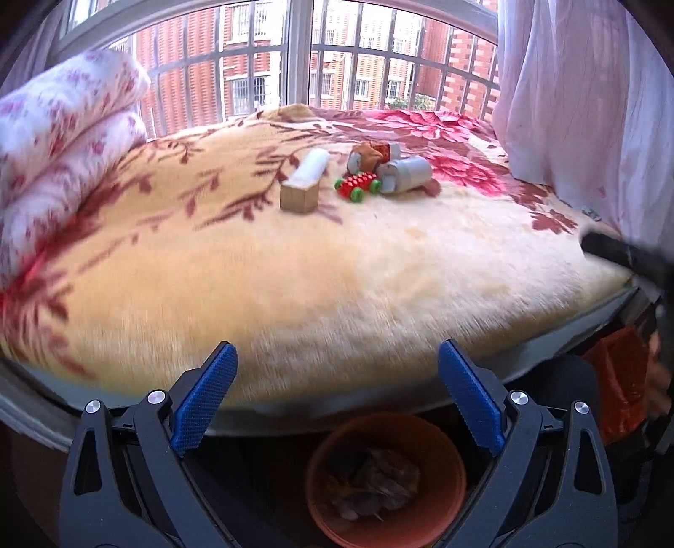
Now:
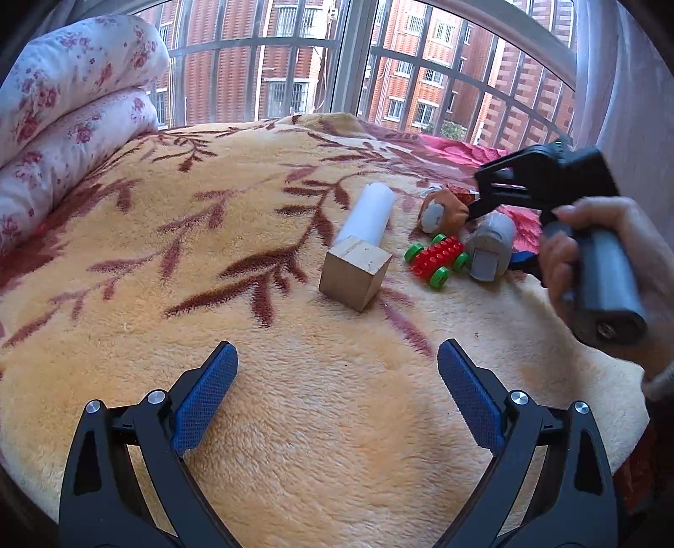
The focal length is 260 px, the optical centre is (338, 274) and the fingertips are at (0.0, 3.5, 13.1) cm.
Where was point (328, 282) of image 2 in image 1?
[284, 202]
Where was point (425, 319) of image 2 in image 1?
[344, 213]
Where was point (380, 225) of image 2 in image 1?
[316, 172]
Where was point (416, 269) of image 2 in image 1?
[341, 192]
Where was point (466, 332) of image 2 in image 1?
[370, 216]
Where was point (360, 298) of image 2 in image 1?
[301, 206]
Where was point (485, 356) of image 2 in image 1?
[380, 224]
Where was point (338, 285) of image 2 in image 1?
[289, 202]
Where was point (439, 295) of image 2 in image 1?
[357, 204]
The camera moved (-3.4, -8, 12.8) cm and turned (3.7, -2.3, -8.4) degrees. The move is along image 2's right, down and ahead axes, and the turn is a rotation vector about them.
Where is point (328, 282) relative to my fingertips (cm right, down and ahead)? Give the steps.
Match in image 1: (284, 202)
Lens distortion: too large to triangulate
Depth ~ 17.3 cm
Right of the camera = (x - centre x) * depth / focal length = (328 - 338) * 17.3 / 260 = -0.7 cm
Down from the camera = (y - centre y) * depth / focal length = (282 - 274) * 17.3 / 260 = 0.5 cm
Offset = (right, down, depth) - fingertips = (-0.7, 0.5, 17.3) - (0.0, 3.5, 13.1) = (-0.7, -3.0, 4.2) cm
Between the fingers? no
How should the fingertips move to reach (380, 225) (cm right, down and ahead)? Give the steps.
Match in image 1: (316, 172)
Lens distortion: small
Without the rotation = (316, 172) rotated by (-3.7, 2.3, 8.4) degrees = (340, 190)
Shift in x = 340 - 380 = -40 px
Pixels from centre = 340 - 338 = 2 px
Depth = (focal length * move right - pixels from centre * move ahead) / shift = (260 * (-3.4) - 2 * 12.8) / (-40) = (-884 - 25.6) / (-40) = -909.6 / (-40) = 22.7 cm
Right of the camera = (x - centre x) * depth / focal length = (380 - 338) * 22.7 / 260 = 3.7 cm
Down from the camera = (y - centre y) * depth / focal length = (225 - 274) * 22.7 / 260 = -4.3 cm
Offset = (right, down, depth) - fingertips = (3.7, -4.3, 22.7) - (0.0, 3.5, 13.1) = (3.7, -7.8, 9.6) cm
Between the fingers? no
